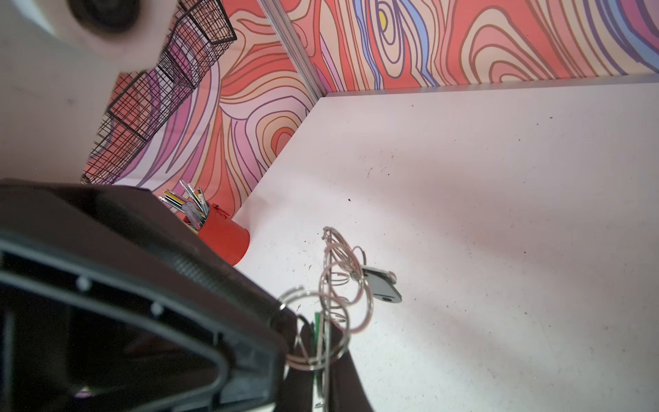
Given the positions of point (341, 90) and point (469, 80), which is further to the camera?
point (341, 90)

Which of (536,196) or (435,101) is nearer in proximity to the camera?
(536,196)

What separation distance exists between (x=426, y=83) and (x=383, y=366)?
52.5 cm

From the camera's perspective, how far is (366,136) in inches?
20.39

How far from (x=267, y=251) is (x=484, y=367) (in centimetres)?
37.8

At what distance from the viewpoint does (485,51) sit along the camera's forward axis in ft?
1.330

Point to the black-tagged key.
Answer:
(383, 290)

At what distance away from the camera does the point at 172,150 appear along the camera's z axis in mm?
532

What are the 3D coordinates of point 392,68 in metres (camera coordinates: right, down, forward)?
(0.174, -0.300, 0.538)

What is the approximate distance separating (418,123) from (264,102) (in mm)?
419

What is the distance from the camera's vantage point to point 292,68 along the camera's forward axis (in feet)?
2.236

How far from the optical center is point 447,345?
0.851 feet

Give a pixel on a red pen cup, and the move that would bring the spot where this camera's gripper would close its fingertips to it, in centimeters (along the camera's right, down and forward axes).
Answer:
(224, 239), offset (-19.3, 1.3, 37.8)

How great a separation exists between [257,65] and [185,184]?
357 millimetres

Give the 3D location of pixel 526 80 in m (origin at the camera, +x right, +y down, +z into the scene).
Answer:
(0.364, -0.203, 0.402)

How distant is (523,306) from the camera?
24.5cm

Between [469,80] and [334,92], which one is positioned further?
[334,92]

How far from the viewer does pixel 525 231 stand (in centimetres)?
27.8

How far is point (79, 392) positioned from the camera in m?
0.063
